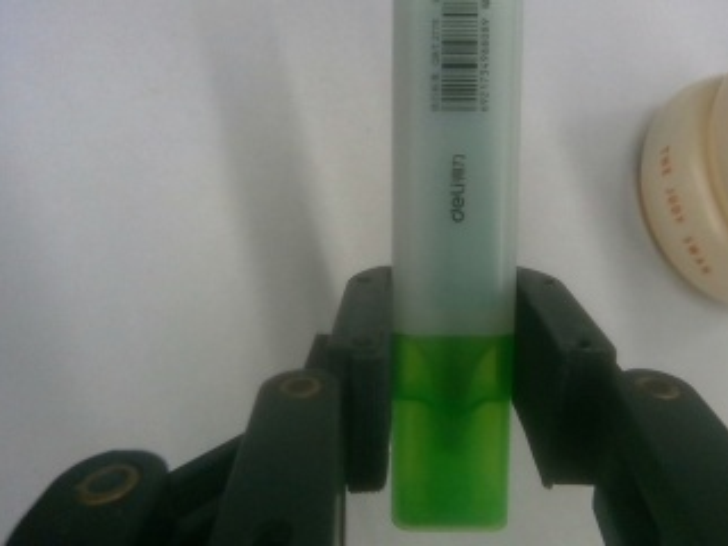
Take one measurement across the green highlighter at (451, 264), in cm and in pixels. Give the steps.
True size: about 2.0 cm
Edges: (392, 264), (515, 265)
Size in pixels = sqrt((515 - 392)^2 + (265 - 264)^2) = 123 px
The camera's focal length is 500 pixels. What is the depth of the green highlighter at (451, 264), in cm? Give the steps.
Depth = focal length * true size / size in pixels = 500 * 2.0 / 123 = 8.1 cm
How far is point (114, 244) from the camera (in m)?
0.13
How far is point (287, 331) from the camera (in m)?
0.15
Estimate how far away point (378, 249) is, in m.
0.16
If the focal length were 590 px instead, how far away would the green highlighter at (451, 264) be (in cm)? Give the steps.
Depth = focal length * true size / size in pixels = 590 * 2.0 / 123 = 9.6 cm
